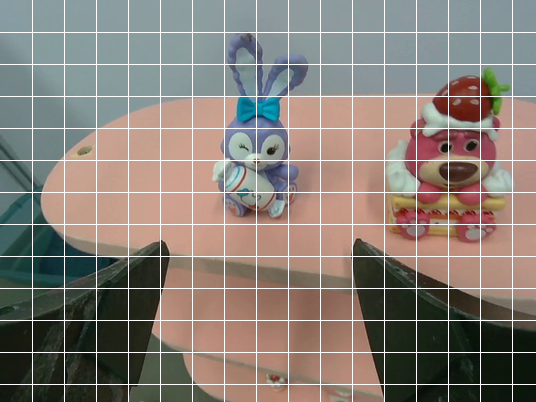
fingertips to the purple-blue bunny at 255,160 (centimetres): 4.7
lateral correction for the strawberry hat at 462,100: right
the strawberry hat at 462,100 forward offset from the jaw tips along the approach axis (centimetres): 3.1
